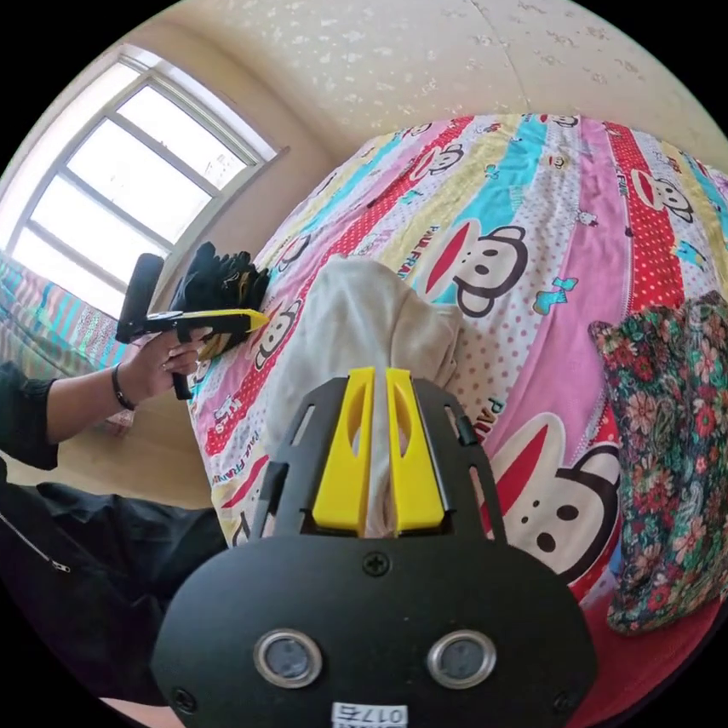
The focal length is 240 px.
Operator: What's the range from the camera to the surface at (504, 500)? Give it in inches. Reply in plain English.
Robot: The surface at (504, 500) has a depth from the camera of 8.1 in.
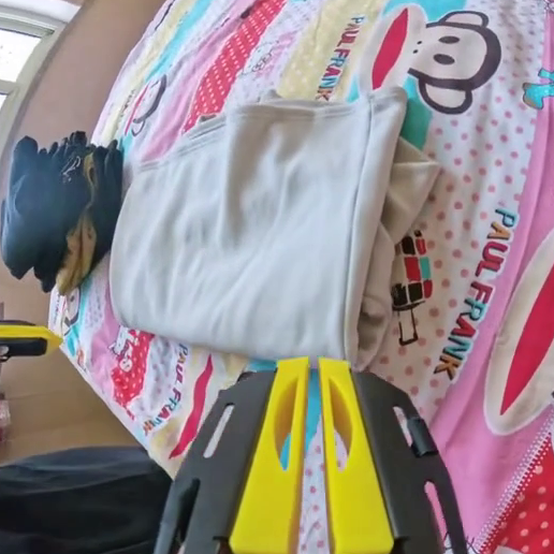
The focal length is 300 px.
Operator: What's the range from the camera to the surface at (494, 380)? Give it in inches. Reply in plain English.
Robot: The surface at (494, 380) has a depth from the camera of 8.5 in.
